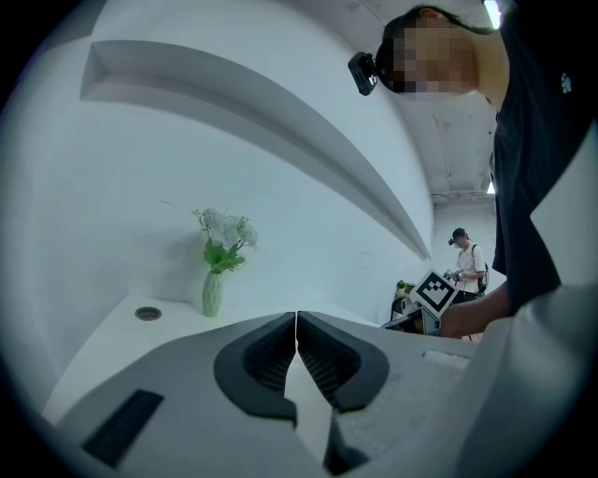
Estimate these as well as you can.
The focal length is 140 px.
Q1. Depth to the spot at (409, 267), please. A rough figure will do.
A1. 185 cm.

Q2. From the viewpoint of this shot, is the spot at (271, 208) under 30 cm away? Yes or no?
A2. No.

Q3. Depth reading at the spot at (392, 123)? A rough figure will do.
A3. 100 cm.

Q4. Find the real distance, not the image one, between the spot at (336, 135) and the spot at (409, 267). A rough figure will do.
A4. 223 cm.

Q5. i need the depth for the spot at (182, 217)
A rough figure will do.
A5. 35 cm.

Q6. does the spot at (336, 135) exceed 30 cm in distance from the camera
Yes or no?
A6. Yes.

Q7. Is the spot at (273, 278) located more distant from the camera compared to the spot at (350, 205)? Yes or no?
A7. No.

